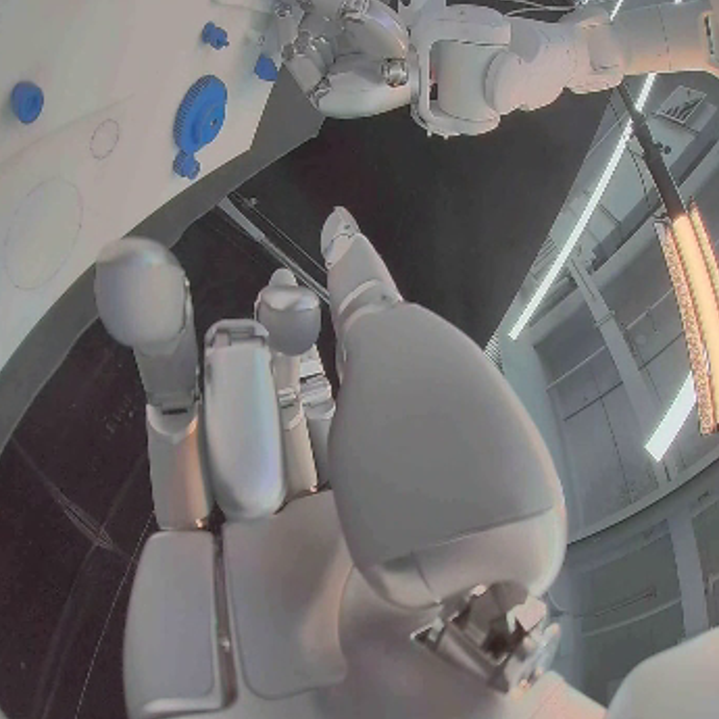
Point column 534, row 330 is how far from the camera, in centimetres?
Approx. 266.8 centimetres
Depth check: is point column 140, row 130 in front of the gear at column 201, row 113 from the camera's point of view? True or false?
True
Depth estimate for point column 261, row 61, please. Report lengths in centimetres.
Approx. 21.7 centimetres
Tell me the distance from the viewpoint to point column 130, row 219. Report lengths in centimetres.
Approx. 18.3 centimetres
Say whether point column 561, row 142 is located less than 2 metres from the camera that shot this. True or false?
True
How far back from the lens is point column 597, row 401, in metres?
Approx. 2.049 metres
